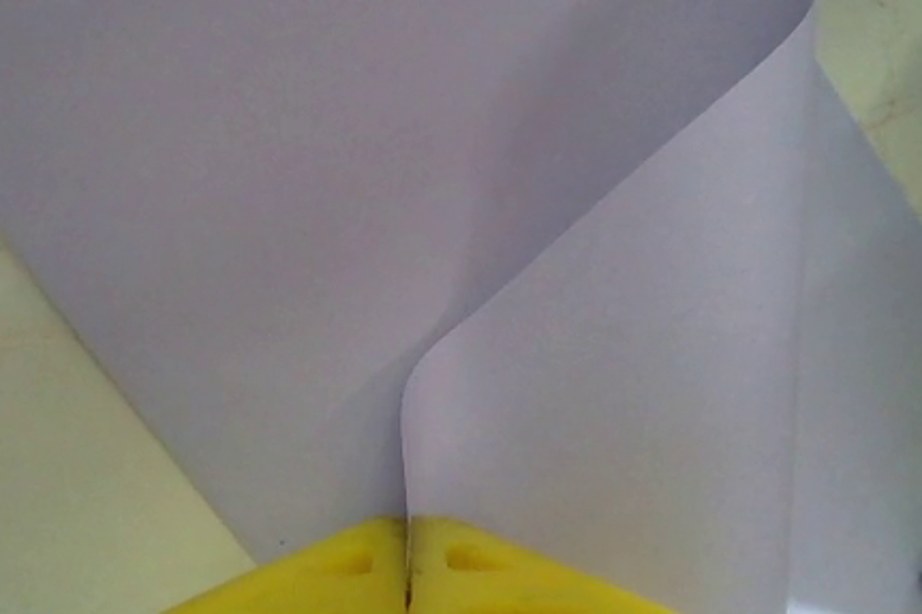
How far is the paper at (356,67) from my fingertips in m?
0.057 m.
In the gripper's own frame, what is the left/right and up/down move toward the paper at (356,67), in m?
Left: 0.007 m, then up: 0.048 m.
